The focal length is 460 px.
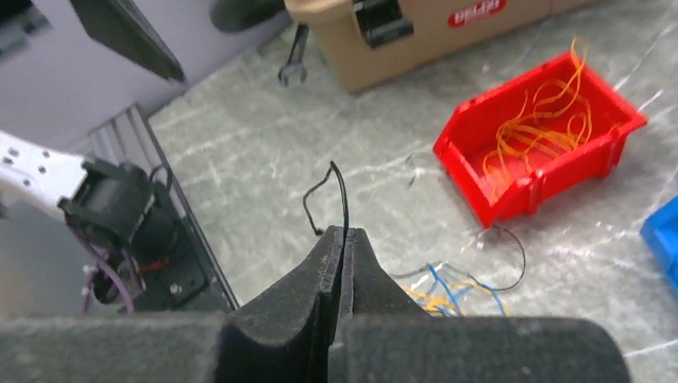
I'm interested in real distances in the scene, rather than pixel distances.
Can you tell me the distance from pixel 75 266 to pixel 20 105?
0.26 metres

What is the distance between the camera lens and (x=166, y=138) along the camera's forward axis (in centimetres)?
73.0

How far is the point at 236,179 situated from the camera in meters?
0.64

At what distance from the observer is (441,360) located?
0.102ft

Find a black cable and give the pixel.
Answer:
[343, 194]

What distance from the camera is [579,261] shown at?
0.45 metres

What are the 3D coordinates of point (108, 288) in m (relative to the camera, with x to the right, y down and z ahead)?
(-0.284, 0.119, 0.588)

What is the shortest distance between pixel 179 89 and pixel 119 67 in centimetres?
9.6

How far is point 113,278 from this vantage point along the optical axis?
1.757 ft

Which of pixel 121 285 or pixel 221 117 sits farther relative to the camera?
pixel 221 117

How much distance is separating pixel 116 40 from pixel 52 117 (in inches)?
24.06

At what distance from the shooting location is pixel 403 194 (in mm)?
549

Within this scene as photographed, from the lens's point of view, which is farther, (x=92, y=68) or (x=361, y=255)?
(x=92, y=68)

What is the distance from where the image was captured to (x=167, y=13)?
2.331 feet

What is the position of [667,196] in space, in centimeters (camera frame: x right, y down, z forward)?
(33.8, 0.6, 45.2)

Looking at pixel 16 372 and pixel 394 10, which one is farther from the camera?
pixel 394 10

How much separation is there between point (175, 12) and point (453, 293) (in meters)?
0.59

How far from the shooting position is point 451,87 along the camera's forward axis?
23.98 inches
